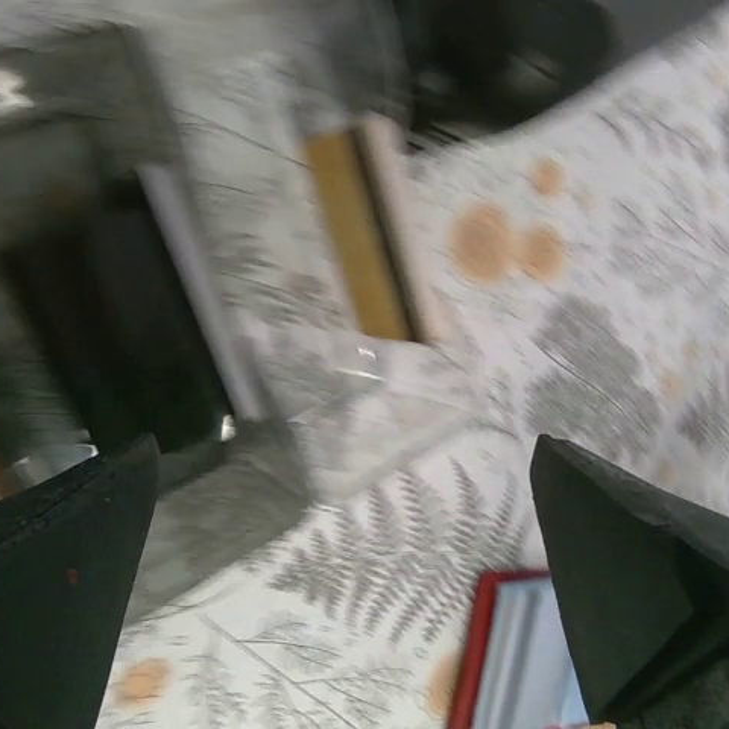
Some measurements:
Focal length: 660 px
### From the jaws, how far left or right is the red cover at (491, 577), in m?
Close to 0.07 metres to the right.

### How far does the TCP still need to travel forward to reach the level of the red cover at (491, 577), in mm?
Roughly 61 millimetres.

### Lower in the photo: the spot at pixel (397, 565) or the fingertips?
In the photo, the spot at pixel (397, 565) appears lower than the fingertips.

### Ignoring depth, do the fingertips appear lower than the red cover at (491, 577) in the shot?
No.

